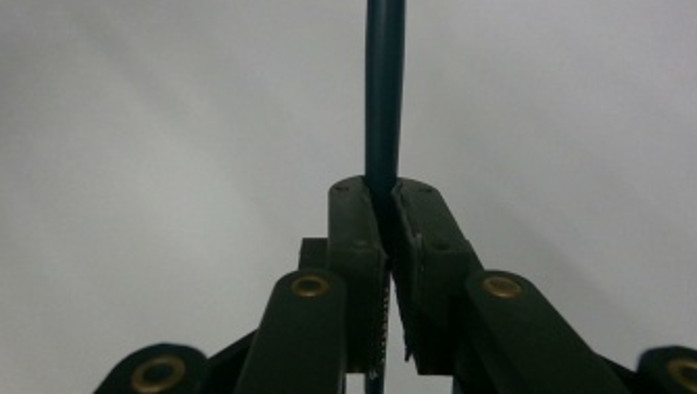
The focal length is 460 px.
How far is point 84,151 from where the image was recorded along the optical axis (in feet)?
0.64

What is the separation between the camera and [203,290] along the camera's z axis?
179mm

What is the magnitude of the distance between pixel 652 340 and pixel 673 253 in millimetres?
32

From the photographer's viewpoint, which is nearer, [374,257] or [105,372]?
[374,257]

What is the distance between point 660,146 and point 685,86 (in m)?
0.03

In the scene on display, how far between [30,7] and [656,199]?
0.937 ft

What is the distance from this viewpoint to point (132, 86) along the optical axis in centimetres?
19.9

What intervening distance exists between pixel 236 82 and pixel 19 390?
6.01 inches

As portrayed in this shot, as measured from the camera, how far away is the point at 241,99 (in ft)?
0.63

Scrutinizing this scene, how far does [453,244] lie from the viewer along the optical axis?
76mm

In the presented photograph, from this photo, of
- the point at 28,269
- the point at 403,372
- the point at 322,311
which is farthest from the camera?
the point at 28,269

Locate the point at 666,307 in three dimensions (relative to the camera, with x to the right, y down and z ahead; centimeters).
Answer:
(11.0, 3.8, 15.9)

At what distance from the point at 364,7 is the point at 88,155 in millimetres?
136

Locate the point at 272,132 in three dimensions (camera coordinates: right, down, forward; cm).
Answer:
(-3.2, -2.7, 18.8)

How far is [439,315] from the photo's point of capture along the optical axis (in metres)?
0.08

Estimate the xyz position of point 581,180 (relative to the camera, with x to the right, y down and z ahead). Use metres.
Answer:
(0.087, -0.006, 0.170)

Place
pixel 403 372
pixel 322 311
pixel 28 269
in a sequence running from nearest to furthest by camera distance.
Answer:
pixel 322 311, pixel 403 372, pixel 28 269

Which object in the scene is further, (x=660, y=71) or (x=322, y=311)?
(x=660, y=71)

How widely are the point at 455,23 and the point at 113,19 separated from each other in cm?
15.6

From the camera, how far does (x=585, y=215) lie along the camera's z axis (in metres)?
0.17

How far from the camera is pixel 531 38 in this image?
0.18m

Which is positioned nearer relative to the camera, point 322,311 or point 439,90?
point 322,311

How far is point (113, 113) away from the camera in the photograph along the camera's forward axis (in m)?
0.20
